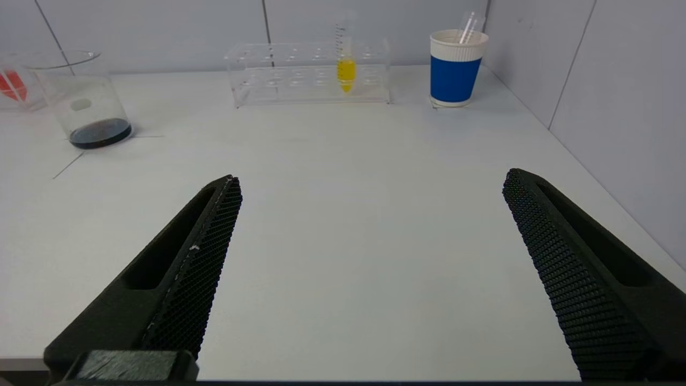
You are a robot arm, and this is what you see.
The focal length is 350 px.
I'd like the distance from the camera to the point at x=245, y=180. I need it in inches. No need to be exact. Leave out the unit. 15
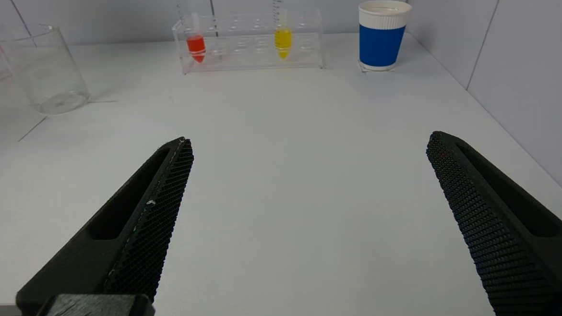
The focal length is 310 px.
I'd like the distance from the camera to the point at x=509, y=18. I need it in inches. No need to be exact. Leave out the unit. 13
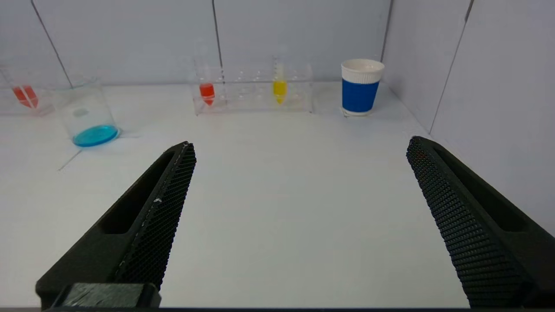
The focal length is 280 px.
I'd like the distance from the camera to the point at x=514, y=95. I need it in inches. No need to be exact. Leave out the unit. 12
